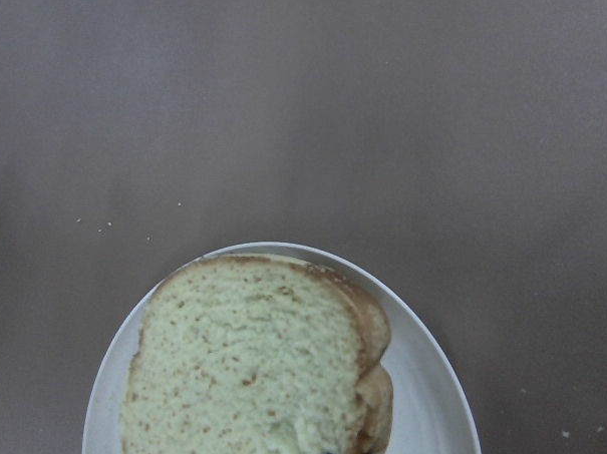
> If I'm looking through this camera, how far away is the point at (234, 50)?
0.307 m
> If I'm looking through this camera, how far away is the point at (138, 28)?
0.348 m
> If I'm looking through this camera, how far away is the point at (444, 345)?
0.220 m
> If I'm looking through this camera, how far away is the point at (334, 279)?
0.196 m
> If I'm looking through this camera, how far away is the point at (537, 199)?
0.217 m
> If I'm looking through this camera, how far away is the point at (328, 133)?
0.267 m
